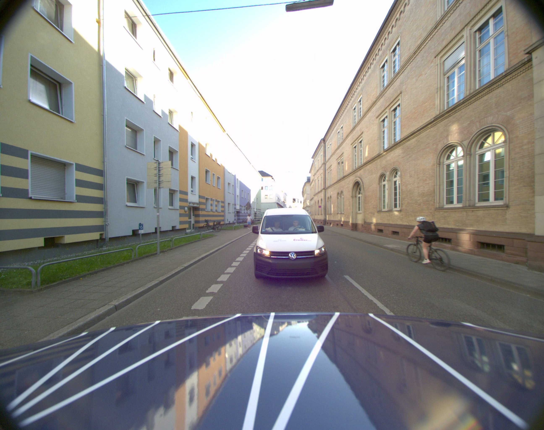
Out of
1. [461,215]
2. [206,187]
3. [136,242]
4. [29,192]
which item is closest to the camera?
[29,192]

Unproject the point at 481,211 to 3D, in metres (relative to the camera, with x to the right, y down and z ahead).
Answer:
(7.31, -0.20, 6.70)

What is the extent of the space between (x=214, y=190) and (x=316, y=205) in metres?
23.0

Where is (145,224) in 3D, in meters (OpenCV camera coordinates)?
(-6.83, 0.38, 10.21)

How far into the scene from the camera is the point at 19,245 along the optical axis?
206 inches

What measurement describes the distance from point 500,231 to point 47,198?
14.6 meters

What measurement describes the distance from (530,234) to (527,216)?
0.51 m

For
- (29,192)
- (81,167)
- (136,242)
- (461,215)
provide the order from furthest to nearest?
(136,242) > (461,215) > (81,167) > (29,192)

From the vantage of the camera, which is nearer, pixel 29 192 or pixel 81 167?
pixel 29 192

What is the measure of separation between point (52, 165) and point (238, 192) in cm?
2453

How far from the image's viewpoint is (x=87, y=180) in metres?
7.19

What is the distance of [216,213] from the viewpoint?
21.3m

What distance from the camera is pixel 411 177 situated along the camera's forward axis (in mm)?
10450

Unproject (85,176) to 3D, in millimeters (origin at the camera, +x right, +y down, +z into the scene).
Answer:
(-6951, -1494, 7067)

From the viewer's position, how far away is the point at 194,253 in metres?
8.35

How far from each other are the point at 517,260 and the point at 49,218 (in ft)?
46.8

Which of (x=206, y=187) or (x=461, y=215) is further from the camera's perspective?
(x=206, y=187)

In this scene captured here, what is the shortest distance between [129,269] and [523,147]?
12.2 m

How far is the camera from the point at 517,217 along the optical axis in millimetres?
5721

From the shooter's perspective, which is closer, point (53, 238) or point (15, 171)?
point (15, 171)

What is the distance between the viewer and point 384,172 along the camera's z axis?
13167mm

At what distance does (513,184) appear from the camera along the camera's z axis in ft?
19.1

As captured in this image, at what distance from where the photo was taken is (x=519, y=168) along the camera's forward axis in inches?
224
